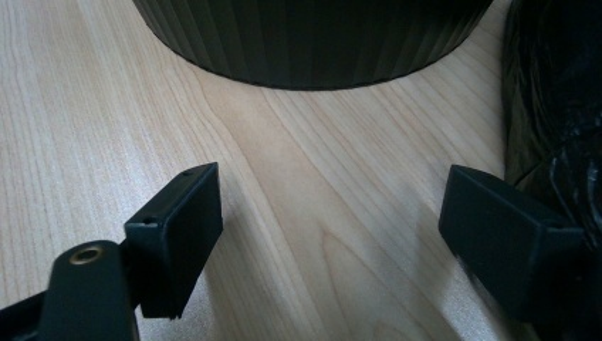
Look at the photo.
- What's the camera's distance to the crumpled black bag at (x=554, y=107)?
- about 3.5 in
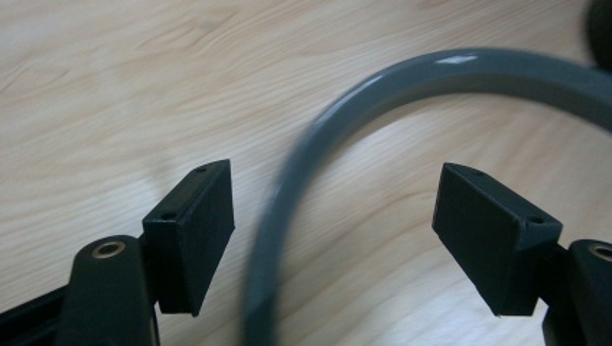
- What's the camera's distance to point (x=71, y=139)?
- about 5.9 in
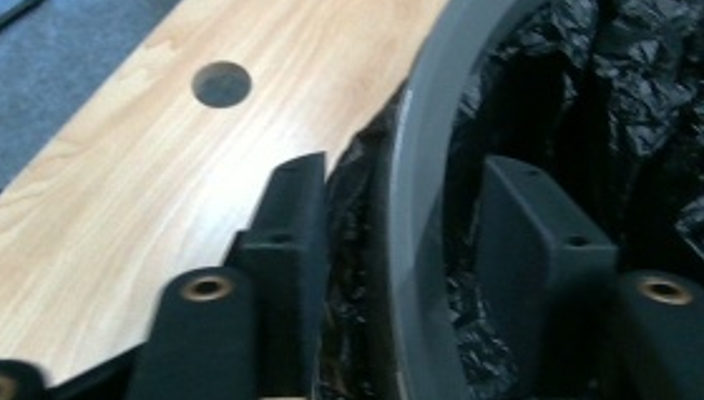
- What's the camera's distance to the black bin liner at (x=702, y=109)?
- about 5.7 in
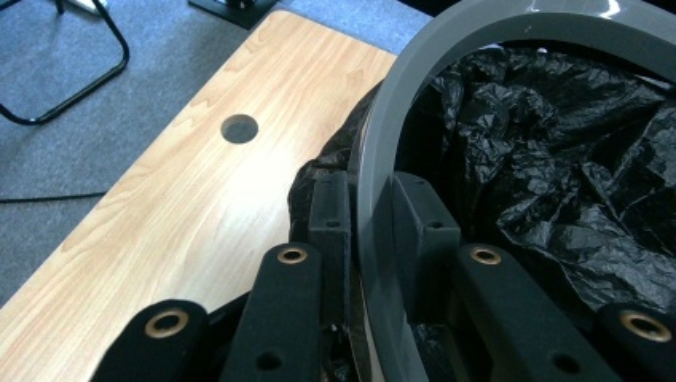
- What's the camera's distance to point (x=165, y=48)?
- about 52.2 in
